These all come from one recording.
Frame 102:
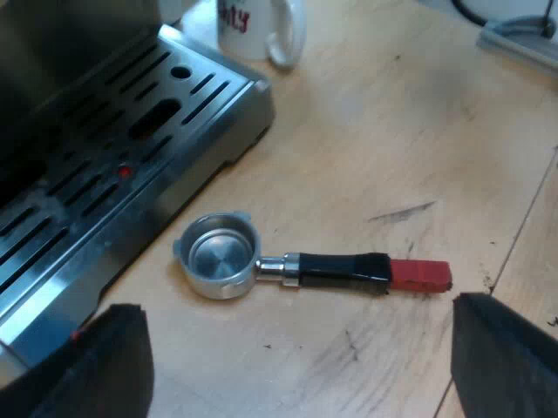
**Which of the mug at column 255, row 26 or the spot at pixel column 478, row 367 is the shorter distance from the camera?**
spot at pixel column 478, row 367

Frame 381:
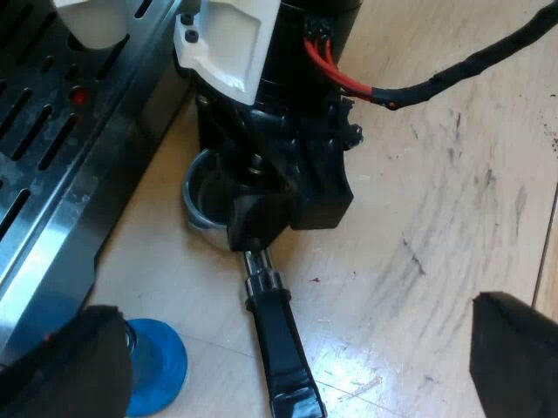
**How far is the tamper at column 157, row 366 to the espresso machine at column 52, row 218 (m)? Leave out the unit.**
0.089

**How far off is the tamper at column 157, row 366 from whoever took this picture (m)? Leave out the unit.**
0.263

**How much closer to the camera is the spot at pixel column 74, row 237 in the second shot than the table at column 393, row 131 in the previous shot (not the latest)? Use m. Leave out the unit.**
0.262

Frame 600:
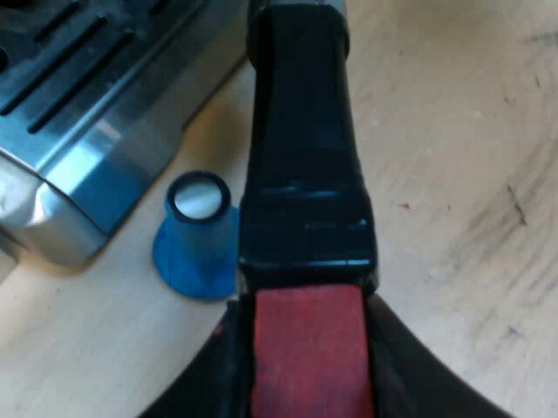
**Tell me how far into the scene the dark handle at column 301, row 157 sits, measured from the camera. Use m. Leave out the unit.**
0.107

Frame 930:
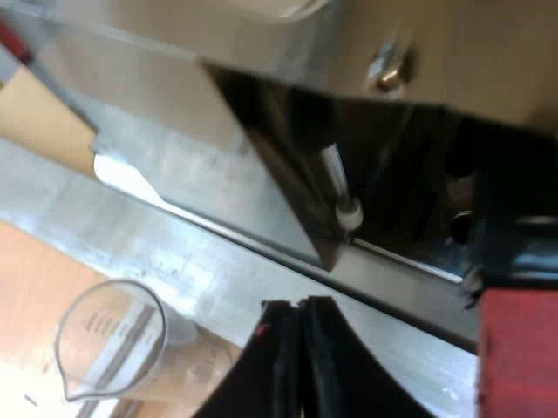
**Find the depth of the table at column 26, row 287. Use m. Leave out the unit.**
0.392

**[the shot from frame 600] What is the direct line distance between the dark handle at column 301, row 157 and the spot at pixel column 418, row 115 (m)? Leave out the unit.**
0.219

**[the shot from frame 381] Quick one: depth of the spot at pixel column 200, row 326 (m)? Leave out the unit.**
0.297

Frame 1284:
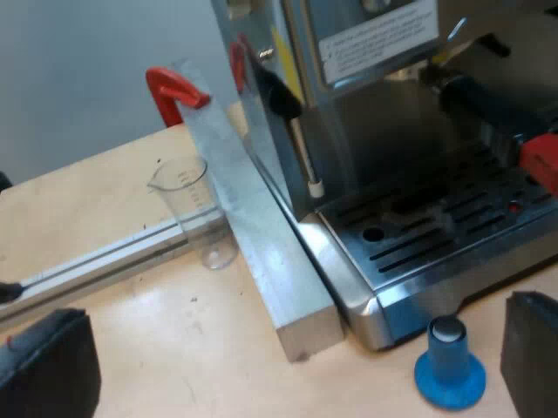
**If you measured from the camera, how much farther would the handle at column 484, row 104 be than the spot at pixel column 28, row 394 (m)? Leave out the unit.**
0.215

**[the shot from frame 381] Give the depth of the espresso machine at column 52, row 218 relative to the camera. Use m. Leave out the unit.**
0.262

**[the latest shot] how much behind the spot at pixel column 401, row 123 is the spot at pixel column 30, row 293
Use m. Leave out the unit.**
0.073

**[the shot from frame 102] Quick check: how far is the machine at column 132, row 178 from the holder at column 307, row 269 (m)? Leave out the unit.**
0.145

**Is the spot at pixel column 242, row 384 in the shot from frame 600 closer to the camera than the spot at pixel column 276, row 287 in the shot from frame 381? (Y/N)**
Y.

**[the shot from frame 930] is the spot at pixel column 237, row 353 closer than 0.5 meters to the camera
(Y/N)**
Y.

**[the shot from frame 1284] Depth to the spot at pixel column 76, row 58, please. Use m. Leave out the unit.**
0.978

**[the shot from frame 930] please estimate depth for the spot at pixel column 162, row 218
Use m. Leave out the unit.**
0.346

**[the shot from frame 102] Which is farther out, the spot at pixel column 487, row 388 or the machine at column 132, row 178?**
machine at column 132, row 178

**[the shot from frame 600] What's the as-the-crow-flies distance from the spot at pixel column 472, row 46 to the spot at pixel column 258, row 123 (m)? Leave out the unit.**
0.263

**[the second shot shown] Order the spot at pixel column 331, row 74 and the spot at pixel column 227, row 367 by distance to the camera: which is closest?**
spot at pixel column 331, row 74

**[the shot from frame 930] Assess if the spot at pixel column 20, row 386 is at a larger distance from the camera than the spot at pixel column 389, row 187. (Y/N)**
Y.

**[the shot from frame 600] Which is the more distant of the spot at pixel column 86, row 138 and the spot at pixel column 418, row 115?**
spot at pixel column 418, row 115

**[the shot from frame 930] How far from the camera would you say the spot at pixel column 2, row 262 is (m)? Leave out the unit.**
0.407

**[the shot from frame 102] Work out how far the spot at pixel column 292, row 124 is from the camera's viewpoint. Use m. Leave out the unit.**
0.519

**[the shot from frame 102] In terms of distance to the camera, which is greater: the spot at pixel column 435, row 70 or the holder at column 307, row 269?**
spot at pixel column 435, row 70

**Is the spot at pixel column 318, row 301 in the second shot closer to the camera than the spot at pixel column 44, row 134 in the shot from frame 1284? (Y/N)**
Y.

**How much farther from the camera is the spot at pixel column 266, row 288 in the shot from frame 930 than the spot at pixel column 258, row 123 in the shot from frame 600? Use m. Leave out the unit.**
0.186

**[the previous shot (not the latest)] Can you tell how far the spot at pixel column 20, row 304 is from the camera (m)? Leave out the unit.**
0.388

